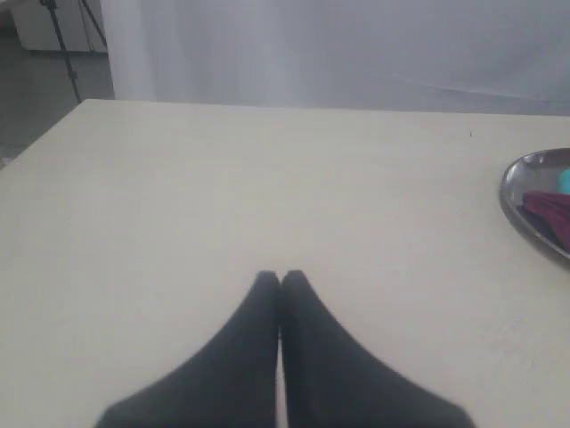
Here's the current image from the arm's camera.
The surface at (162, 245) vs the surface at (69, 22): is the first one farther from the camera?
no
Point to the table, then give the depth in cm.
(223, 179), 50.5 cm
